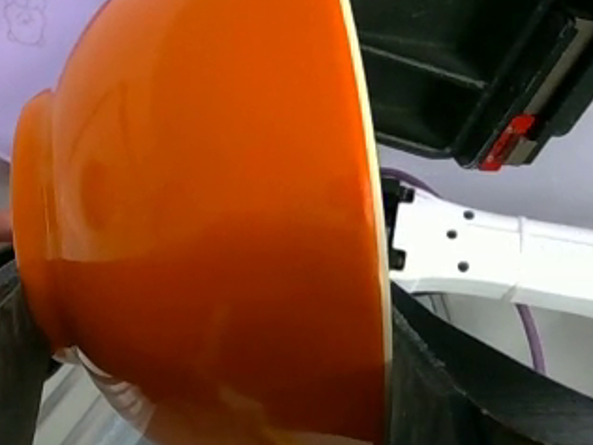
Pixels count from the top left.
(1) What's the depth of the spot at pixel (449, 138) in this frame, in inches? Digits only.
Solution: 8.1
(2) I want to know how far the spot at pixel (297, 149) is from the camera. Answer in inches. Digits only.
Solution: 3.8
(3) How far is the spot at pixel (160, 393) to the spot at pixel (297, 149), in inches? Digits only.
Solution: 1.8
